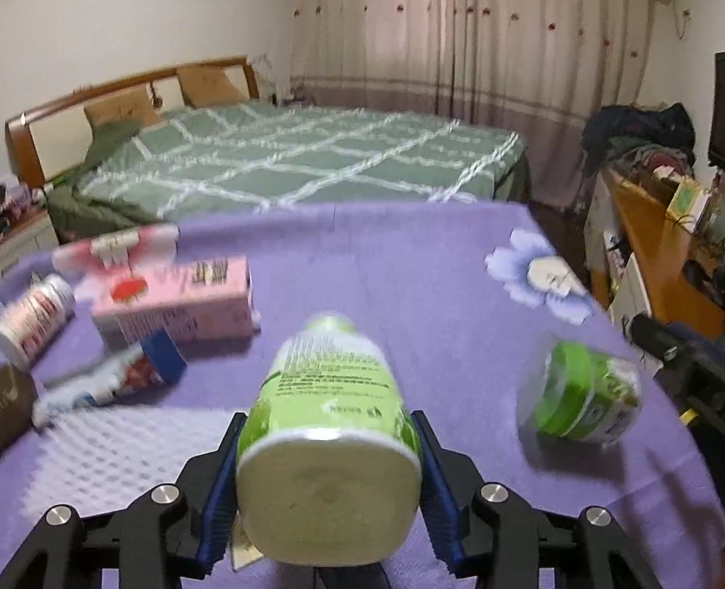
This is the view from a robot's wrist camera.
So how far away from us is the point at (598, 157) in this picture? A rough figure will do. Don't use digits.
One hundred seventy-seven centimetres

Which is nearer in depth, the point at (539, 176) or the point at (164, 512)?
The point at (164, 512)

Which is nearer in depth, the point at (509, 43) or the point at (88, 55)?
The point at (88, 55)

How far away from the viewer does the point at (259, 209) sit? A rough figure will do. Don't use digits.
Eighty-seven centimetres

Where along the depth axis is the point at (216, 113), counting from the camera? A rough figure will do. Don't use digits.
One hundred ninety-nine centimetres

